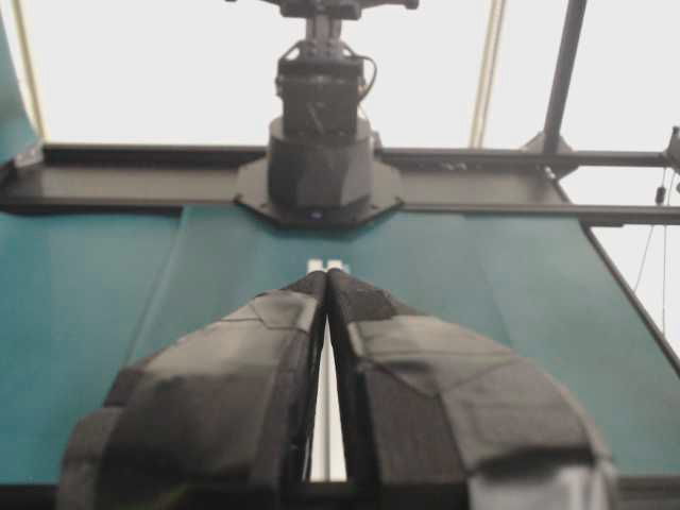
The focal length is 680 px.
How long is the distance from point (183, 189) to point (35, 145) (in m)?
0.23

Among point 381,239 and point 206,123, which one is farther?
point 206,123

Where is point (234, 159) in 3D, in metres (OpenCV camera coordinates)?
(-0.124, -0.121, 0.898)

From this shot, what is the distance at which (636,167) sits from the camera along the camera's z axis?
3.033 ft

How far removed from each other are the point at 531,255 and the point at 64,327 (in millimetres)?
450

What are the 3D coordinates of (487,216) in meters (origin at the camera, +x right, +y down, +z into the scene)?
(0.180, -0.039, 0.764)

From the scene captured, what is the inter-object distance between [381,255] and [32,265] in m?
0.34

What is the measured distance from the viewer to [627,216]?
30.50 inches

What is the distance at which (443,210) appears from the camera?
75.9 cm

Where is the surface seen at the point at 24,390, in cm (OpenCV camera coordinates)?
(-22.2, 10.2, 49.3)

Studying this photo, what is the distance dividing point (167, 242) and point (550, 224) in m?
0.42

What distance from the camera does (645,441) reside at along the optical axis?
0.46 meters

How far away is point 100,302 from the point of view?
60.0 cm

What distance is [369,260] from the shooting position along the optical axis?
661mm

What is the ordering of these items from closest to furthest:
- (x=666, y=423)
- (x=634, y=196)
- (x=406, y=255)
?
(x=666, y=423) < (x=406, y=255) < (x=634, y=196)

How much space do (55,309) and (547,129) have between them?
689mm

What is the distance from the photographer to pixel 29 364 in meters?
0.52

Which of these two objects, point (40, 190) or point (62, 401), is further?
point (40, 190)

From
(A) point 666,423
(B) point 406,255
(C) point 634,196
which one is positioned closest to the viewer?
(A) point 666,423

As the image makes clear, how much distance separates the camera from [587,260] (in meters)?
0.68

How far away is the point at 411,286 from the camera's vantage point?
24.49 inches

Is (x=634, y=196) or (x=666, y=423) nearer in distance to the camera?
(x=666, y=423)

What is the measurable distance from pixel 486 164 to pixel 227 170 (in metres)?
0.34
